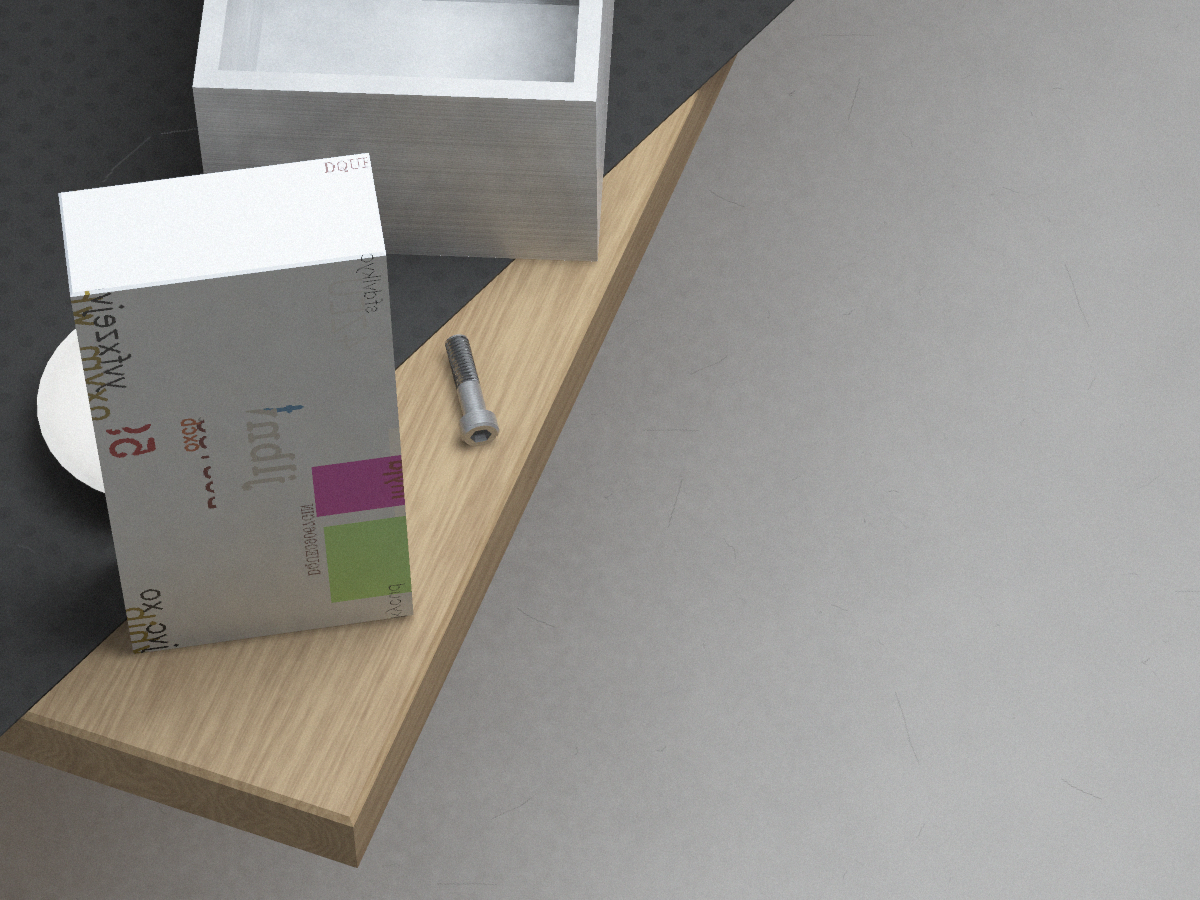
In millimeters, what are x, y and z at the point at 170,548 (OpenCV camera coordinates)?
(-128, 29, 1276)

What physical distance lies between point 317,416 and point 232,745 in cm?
12.5

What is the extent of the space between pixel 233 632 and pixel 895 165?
96.5cm

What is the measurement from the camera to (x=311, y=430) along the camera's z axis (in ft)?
4.066

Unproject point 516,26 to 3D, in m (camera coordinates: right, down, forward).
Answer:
(-0.029, -0.145, 1.462)

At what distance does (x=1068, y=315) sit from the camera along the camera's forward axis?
2.167 meters

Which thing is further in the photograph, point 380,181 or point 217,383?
point 380,181

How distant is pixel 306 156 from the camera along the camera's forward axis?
137.0 cm

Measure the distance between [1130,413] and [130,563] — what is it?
0.945m

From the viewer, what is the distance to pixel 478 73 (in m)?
1.450

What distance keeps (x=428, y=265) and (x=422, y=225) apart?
0.016m

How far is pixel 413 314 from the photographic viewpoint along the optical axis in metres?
1.395

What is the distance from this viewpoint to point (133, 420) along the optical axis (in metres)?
1.221

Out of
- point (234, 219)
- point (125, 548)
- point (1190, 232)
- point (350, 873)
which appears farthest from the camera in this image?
point (1190, 232)

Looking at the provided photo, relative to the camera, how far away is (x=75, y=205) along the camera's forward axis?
1.188 metres

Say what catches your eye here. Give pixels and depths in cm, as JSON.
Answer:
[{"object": "box", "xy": [243, 398], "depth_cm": 122.1}]

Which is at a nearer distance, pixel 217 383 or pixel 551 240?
pixel 217 383

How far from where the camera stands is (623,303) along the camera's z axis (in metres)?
2.173
